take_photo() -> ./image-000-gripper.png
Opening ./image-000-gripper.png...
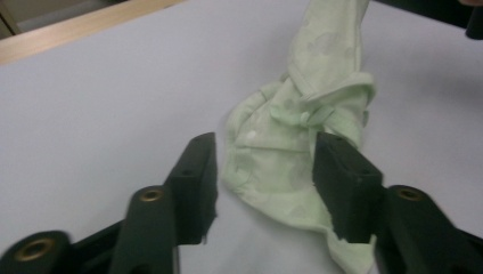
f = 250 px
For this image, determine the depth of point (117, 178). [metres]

~0.189 m

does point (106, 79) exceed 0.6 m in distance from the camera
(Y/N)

N

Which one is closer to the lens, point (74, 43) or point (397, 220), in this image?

point (397, 220)

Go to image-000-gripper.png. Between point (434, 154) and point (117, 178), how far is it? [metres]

~0.272 m

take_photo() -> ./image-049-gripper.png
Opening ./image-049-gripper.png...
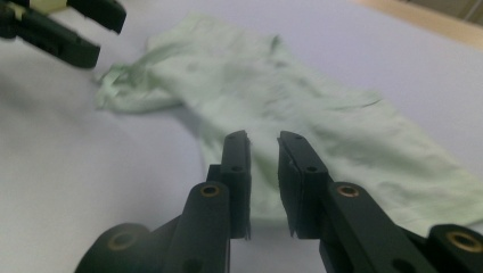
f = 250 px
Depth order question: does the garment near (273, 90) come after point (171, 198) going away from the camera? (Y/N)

Y

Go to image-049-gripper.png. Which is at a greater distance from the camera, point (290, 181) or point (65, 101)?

point (65, 101)

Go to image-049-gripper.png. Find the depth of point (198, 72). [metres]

~0.199 m

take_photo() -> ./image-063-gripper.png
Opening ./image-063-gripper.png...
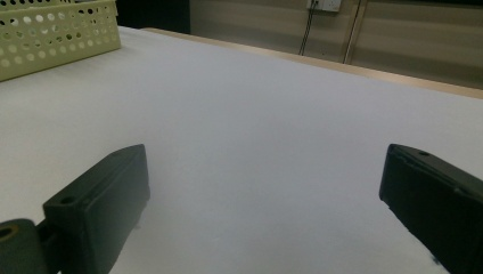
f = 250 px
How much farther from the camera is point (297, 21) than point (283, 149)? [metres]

~1.161 m

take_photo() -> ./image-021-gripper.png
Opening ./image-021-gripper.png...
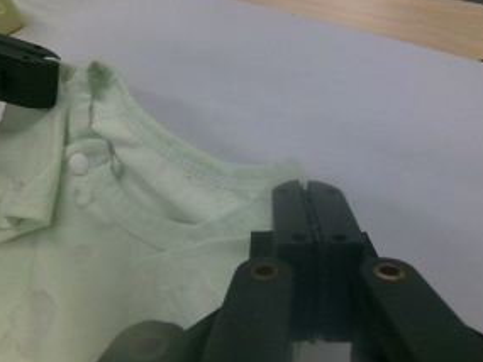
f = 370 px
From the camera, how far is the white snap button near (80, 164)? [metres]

~0.184 m

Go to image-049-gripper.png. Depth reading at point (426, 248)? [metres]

~0.057 m

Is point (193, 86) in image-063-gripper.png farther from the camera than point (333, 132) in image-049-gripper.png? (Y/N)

Y

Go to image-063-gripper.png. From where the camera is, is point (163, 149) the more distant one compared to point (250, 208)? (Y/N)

Y

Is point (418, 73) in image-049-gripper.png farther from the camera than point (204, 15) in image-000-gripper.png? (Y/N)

N

